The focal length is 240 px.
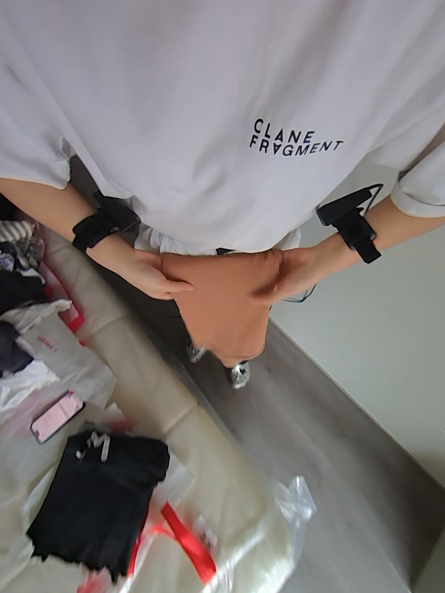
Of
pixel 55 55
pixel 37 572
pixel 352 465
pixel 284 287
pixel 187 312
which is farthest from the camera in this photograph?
pixel 352 465

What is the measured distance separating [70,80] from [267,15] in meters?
0.148

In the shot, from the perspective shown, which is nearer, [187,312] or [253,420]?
[187,312]

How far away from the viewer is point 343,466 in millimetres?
1066

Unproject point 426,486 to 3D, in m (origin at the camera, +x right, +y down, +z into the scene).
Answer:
(0.856, 0.797, 1.004)

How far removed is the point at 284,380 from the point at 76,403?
90.8 cm

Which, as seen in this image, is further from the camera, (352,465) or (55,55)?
(352,465)

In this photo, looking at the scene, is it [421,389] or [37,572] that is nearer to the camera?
[37,572]

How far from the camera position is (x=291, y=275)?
385 mm

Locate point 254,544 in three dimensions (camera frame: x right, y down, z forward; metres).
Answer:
(0.080, 0.626, 0.603)

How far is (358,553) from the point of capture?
3.081 ft

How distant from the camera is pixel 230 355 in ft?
1.781

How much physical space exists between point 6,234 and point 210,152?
1.032m

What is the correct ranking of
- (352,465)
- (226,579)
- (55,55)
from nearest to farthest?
(55,55) < (226,579) < (352,465)

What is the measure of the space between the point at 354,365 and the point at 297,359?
0.281 meters

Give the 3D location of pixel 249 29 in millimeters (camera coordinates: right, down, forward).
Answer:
(16, -158, 142)

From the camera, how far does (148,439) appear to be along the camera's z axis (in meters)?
0.682

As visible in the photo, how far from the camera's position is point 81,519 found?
0.593m

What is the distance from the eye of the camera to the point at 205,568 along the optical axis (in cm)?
55.6

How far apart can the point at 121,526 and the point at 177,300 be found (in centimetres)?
59.1

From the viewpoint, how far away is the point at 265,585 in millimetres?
581

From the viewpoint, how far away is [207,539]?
609 mm

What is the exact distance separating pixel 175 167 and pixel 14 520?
3.102 feet
